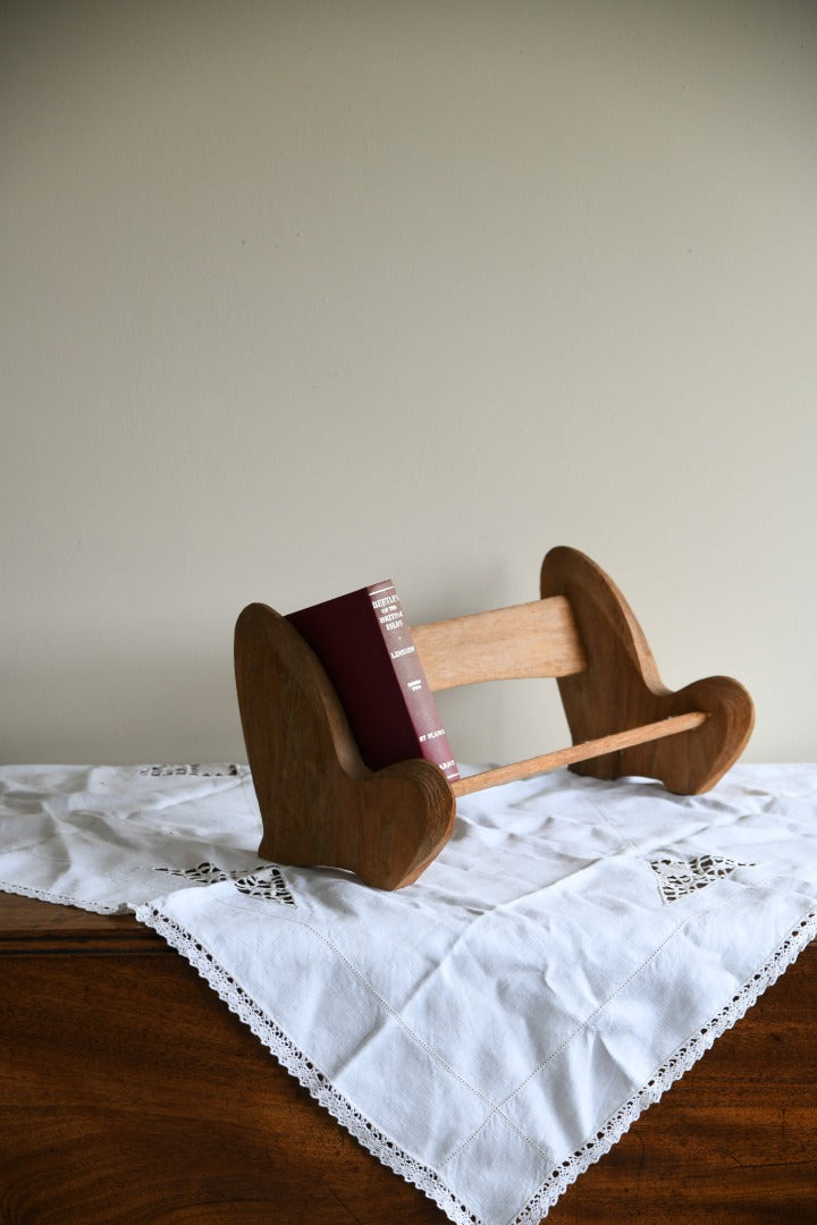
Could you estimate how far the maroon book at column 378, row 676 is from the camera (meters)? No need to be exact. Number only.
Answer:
1.07
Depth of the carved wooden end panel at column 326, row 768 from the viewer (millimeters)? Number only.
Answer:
1070
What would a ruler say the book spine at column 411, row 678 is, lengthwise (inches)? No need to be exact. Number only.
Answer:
6
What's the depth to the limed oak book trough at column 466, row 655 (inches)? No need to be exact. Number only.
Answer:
49
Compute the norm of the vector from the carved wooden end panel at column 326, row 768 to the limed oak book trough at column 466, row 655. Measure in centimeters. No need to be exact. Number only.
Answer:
22
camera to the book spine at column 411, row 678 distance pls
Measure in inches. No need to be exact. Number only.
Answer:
42
